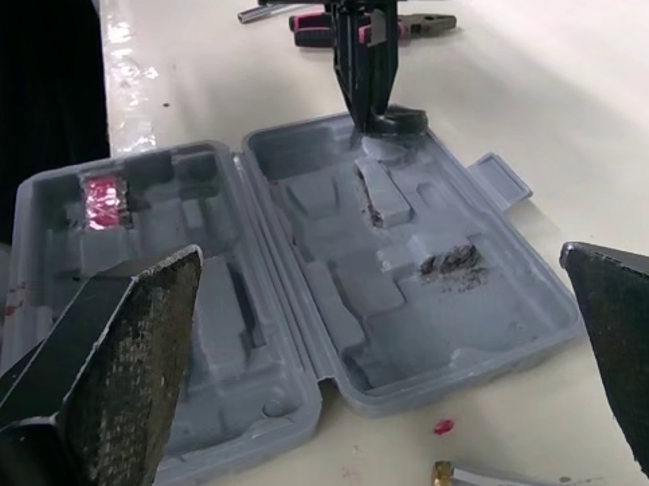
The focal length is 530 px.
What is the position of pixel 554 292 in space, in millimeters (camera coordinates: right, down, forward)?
(110, 23, 251)

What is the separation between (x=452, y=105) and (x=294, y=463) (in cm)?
28.1

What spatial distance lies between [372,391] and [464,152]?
19.6cm

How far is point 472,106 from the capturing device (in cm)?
38.9

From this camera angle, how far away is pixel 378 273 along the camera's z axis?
0.881 ft

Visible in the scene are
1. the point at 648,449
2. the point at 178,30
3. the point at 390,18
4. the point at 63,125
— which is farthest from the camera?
the point at 63,125

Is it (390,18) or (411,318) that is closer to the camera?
(411,318)

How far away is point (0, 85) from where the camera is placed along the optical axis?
76.5cm

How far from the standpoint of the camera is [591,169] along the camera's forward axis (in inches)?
13.23

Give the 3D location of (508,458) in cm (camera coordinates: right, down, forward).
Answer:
(7.3, 8.6, 21.0)

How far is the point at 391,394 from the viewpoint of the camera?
214 millimetres

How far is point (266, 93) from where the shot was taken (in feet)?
1.343

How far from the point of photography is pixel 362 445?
215mm

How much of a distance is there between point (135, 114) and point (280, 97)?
110 mm

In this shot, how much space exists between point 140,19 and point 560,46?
0.397 metres

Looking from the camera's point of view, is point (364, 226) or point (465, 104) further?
point (465, 104)

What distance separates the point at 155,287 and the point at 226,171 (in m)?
0.241

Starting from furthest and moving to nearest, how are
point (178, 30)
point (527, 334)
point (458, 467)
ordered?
point (178, 30)
point (527, 334)
point (458, 467)

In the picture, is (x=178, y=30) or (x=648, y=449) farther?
(x=178, y=30)

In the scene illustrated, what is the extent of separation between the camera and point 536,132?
365 mm

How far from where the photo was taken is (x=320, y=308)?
24.7 cm

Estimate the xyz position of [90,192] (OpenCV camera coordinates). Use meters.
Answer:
(-0.134, -0.029, 0.305)

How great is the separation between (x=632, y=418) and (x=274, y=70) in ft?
1.322
